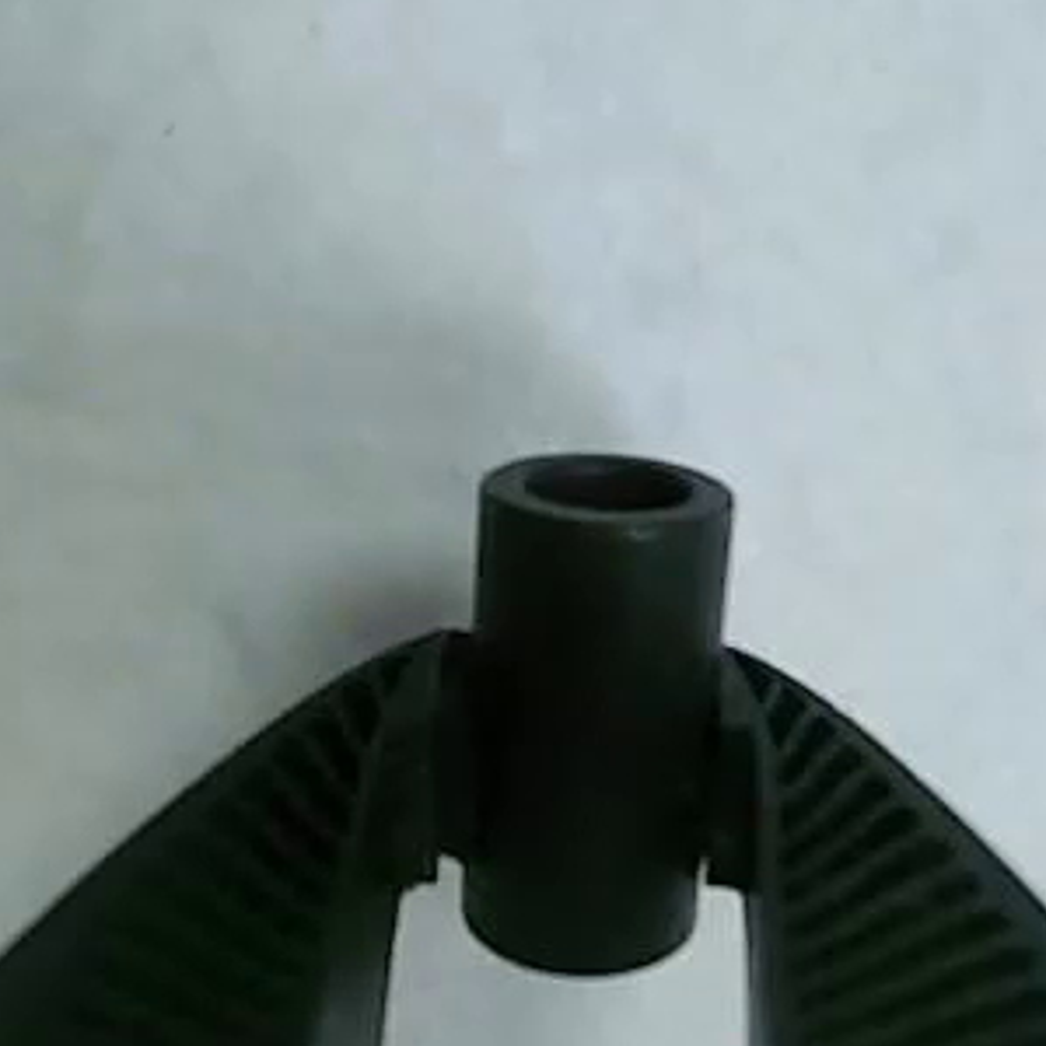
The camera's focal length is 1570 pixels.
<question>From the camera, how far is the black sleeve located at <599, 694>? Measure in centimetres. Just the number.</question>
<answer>11.8</answer>
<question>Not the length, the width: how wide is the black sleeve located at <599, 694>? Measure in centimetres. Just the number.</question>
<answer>1.9</answer>
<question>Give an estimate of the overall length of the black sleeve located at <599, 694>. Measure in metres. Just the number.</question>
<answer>0.041</answer>
